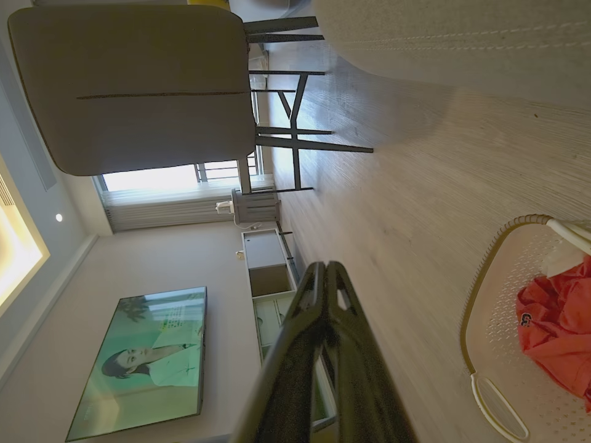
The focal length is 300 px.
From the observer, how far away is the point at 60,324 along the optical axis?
293.3cm

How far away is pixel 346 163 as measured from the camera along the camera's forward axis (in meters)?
1.395

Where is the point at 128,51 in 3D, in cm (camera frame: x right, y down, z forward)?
(-42.1, -43.0, 79.0)

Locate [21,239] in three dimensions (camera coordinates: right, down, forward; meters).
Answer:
(-2.755, 0.177, 3.226)

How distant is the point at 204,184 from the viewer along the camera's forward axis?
14.766ft

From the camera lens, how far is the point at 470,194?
631 mm

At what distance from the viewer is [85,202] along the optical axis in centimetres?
408.9

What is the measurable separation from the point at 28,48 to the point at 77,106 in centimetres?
15.1

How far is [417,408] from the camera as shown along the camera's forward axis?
98.7cm

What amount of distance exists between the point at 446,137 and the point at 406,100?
0.724 ft

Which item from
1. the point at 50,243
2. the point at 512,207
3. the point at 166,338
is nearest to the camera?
the point at 512,207

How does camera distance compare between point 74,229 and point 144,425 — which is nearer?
point 144,425

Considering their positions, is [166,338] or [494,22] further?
[166,338]

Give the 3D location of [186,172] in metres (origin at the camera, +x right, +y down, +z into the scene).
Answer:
(-1.522, -0.687, 4.396)

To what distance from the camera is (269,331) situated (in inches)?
81.49

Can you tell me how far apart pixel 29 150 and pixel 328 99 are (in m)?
3.490

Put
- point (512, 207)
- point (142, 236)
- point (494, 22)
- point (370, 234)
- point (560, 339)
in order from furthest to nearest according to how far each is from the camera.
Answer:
point (142, 236)
point (370, 234)
point (512, 207)
point (560, 339)
point (494, 22)

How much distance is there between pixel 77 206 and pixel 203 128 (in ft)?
13.225

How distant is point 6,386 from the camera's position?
2.379m

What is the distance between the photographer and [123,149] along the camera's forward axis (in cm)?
88.3

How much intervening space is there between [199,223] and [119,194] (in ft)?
3.576

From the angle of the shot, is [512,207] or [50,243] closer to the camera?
[512,207]

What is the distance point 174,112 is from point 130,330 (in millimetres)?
2461
